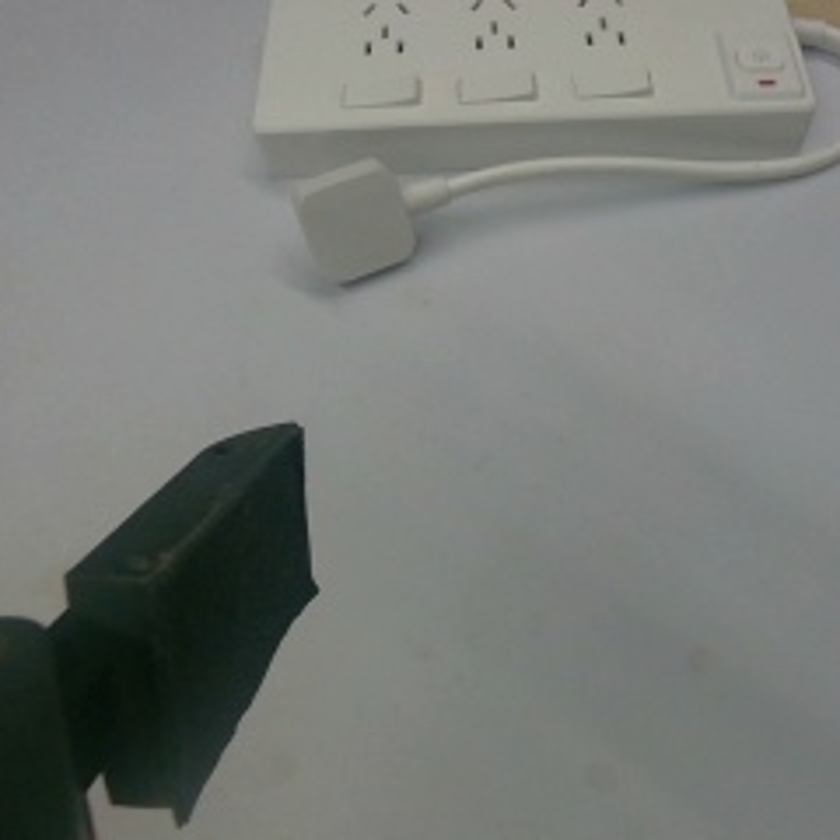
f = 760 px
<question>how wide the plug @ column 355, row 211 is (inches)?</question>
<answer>Just about 1.5 in.</answer>
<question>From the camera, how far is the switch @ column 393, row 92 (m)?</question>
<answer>Approximately 0.286 m.</answer>
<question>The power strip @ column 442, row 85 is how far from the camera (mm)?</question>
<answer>I'd say 291 mm.</answer>
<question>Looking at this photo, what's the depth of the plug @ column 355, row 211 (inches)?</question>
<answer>Maybe 10.2 in.</answer>
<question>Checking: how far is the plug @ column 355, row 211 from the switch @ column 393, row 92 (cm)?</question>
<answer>Somewhere around 5.9 cm.</answer>
